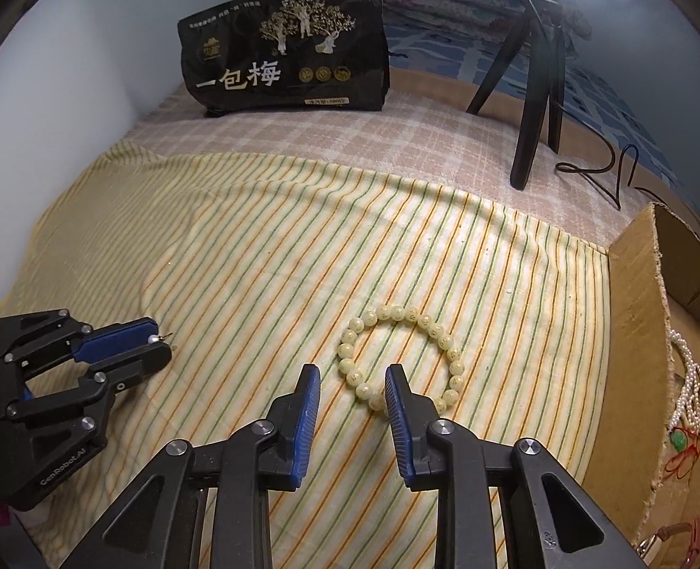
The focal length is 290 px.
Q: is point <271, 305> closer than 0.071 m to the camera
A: No
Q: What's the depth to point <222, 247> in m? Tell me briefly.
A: Around 0.180 m.
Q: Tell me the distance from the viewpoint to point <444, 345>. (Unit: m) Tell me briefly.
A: It's about 0.138 m away.
